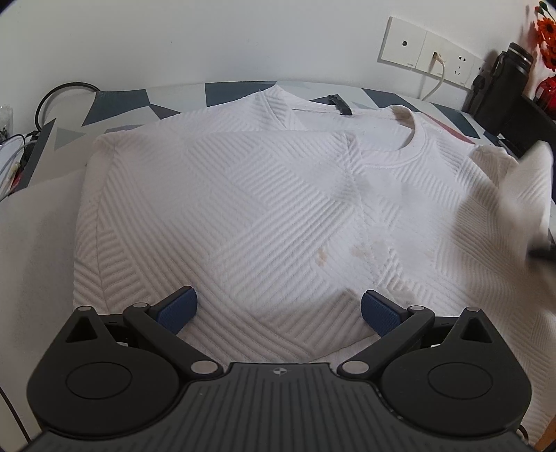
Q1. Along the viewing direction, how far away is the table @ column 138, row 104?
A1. roughly 29.2 centimeters

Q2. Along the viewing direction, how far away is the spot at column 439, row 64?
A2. roughly 36.3 centimeters

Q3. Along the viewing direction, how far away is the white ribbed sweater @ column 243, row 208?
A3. roughly 18.9 centimeters

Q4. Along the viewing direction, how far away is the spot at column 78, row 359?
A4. roughly 5.1 centimeters

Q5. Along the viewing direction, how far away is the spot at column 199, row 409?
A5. roughly 4.6 centimeters

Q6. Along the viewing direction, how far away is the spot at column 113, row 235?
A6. roughly 15.4 centimeters

